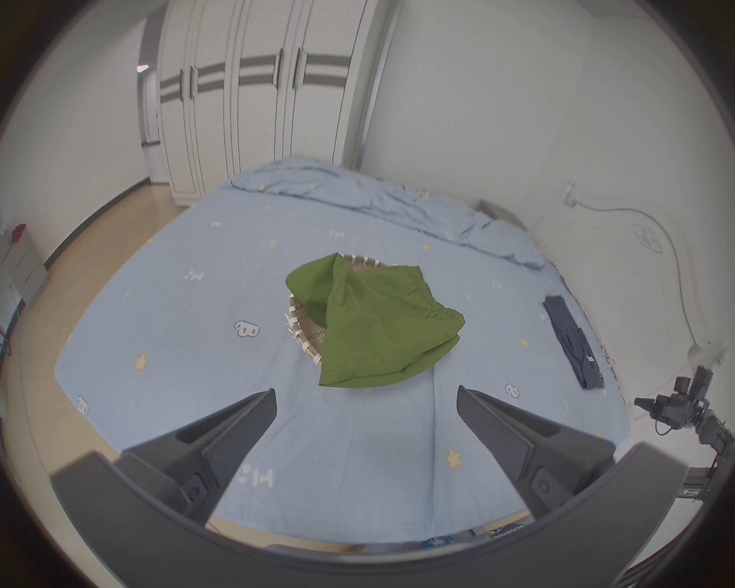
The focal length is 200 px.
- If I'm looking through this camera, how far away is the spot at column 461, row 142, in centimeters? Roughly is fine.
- About 127 cm.
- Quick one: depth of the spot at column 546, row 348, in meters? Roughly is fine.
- The depth is 0.50 m.
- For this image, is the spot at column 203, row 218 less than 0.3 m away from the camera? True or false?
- False.
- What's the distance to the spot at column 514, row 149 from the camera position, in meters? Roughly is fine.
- Close to 1.20 m.
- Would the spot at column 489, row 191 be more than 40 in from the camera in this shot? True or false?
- True.
